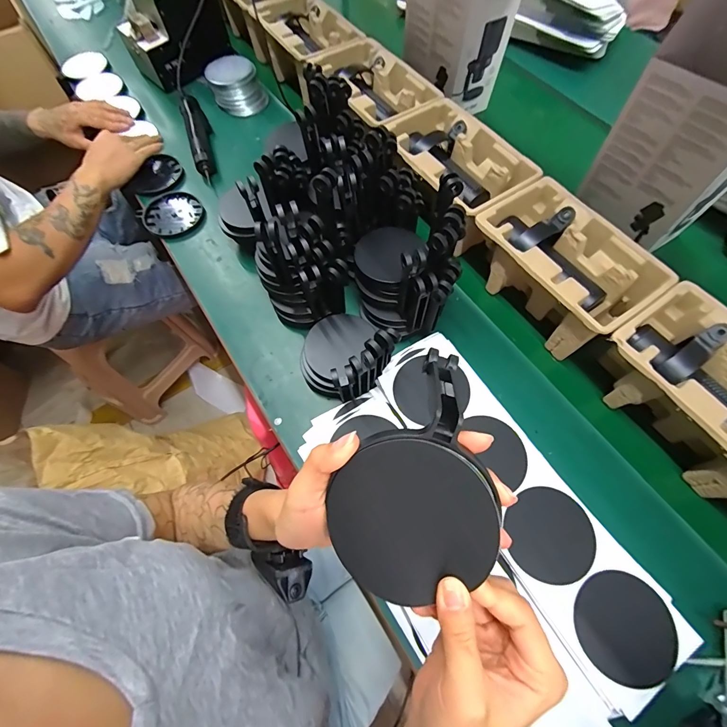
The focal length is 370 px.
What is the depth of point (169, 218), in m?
0.647
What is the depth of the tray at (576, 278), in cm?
52.5
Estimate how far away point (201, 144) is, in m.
0.705
